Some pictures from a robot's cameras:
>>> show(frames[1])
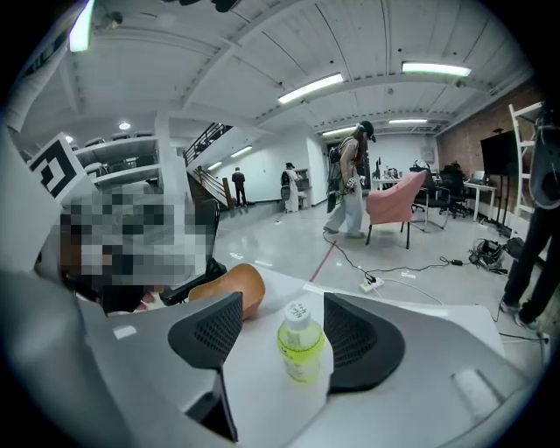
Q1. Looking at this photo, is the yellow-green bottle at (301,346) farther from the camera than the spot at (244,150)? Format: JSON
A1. {"value": false}

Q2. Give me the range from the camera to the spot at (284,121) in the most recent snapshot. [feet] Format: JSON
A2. {"value_ft": 11.1}

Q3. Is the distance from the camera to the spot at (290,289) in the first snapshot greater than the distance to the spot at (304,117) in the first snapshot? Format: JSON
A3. {"value": false}

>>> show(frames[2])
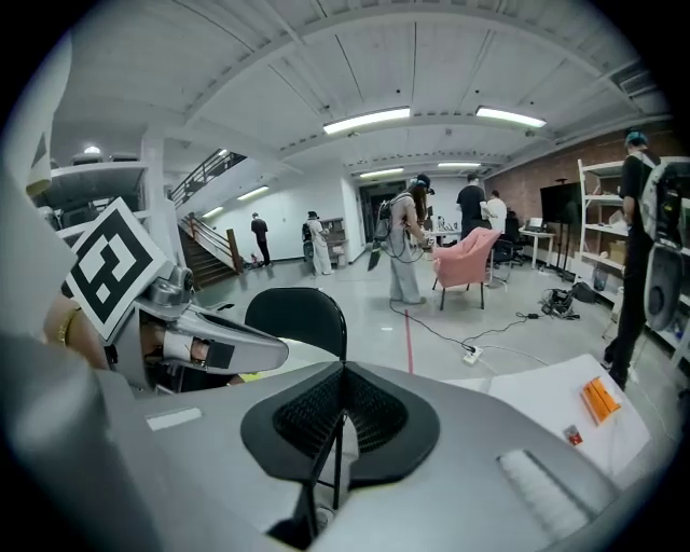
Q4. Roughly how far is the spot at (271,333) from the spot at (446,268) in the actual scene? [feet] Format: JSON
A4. {"value_ft": 5.5}

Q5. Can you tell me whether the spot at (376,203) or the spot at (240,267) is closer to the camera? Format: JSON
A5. {"value": "spot at (240,267)"}

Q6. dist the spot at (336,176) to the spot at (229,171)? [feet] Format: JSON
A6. {"value_ft": 8.9}

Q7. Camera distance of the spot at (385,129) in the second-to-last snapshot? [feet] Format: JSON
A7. {"value_ft": 10.6}

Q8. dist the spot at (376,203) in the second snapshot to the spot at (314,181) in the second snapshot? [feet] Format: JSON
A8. {"value_ft": 8.3}

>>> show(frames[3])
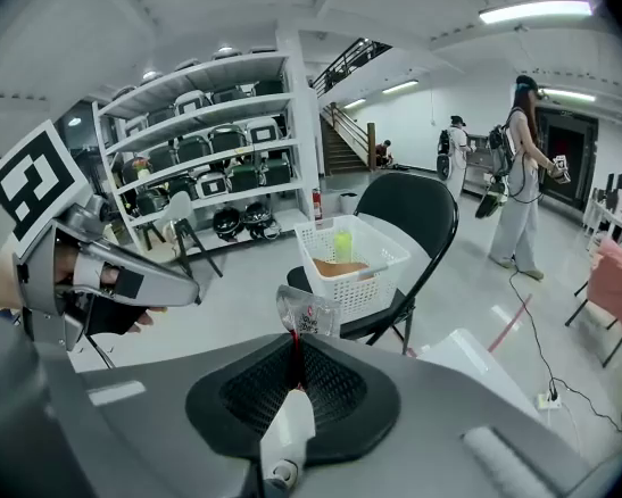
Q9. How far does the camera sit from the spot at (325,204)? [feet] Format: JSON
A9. {"value_ft": 8.0}

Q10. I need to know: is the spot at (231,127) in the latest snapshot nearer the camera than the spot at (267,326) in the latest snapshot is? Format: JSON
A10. {"value": false}

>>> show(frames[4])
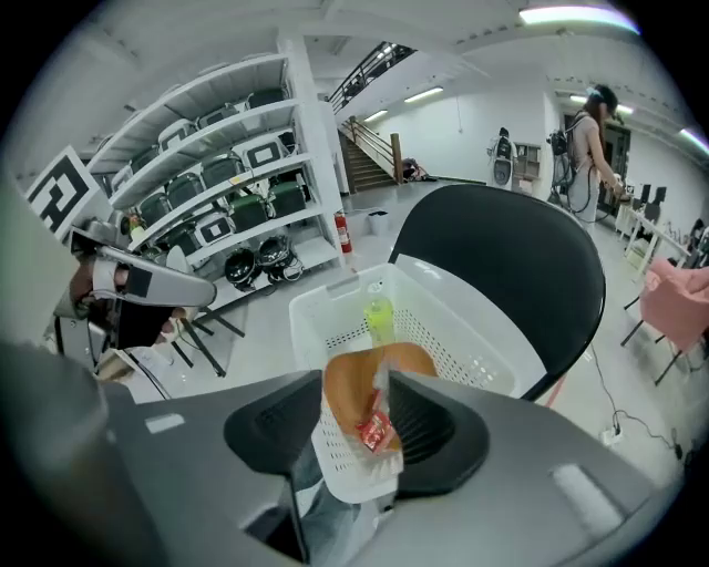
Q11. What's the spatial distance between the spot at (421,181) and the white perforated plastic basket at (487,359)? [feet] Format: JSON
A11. {"value_ft": 16.7}

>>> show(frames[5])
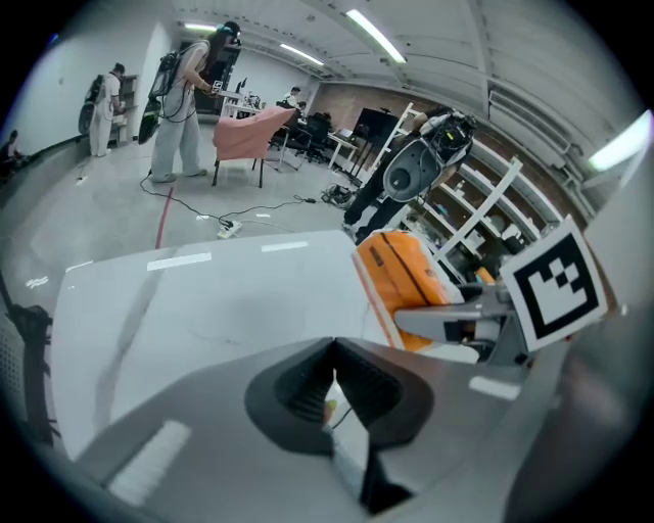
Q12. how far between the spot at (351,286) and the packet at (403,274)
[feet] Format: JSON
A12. {"value_ft": 1.1}

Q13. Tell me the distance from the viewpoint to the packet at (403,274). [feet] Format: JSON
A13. {"value_ft": 0.5}

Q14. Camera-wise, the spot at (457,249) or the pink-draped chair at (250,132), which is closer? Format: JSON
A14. {"value": "pink-draped chair at (250,132)"}

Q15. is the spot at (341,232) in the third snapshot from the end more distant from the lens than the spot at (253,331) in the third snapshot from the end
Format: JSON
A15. {"value": false}

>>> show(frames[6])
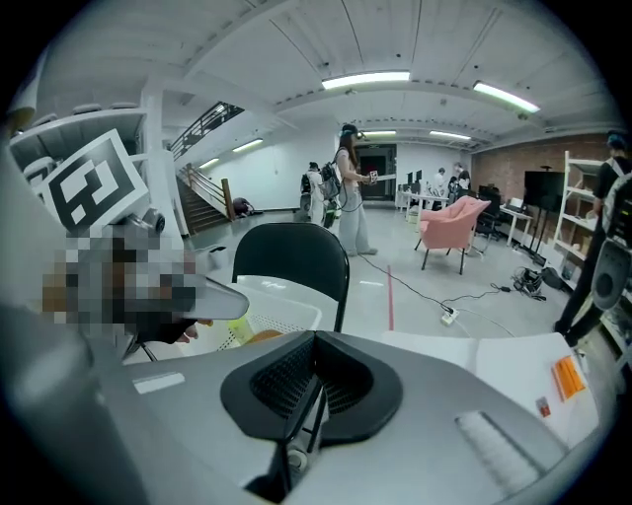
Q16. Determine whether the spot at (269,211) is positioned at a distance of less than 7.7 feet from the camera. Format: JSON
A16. {"value": false}

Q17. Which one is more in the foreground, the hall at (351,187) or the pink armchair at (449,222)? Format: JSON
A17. {"value": "pink armchair"}

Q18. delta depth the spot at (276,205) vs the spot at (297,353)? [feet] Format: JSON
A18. {"value_ft": 15.1}

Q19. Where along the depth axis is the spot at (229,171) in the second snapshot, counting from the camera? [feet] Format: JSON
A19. {"value_ft": 10.0}

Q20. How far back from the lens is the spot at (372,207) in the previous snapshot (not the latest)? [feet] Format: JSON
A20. {"value_ft": 8.4}

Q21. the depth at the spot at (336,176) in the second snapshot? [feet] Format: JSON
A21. {"value_ft": 12.4}

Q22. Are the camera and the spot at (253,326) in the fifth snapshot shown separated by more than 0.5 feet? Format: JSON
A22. {"value": true}

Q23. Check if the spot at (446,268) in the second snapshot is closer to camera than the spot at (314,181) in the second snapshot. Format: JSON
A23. {"value": true}

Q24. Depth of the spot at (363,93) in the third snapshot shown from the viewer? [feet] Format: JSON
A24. {"value_ft": 14.4}

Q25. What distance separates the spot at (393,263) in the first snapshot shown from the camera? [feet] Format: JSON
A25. {"value_ft": 3.3}

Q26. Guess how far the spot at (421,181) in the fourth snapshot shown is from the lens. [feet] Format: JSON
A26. {"value_ft": 12.9}

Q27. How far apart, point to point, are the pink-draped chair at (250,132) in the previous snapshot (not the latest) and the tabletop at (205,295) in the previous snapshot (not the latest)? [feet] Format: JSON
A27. {"value_ft": 4.9}

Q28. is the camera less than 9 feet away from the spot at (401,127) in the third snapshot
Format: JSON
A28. {"value": false}

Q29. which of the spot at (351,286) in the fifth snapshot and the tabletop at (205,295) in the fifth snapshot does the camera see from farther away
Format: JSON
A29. {"value": "spot at (351,286) in the fifth snapshot"}

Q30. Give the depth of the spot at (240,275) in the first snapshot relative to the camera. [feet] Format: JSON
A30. {"value_ft": 1.5}

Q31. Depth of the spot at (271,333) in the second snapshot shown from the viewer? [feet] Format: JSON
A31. {"value_ft": 1.8}

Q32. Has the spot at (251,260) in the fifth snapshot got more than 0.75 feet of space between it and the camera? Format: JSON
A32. {"value": true}

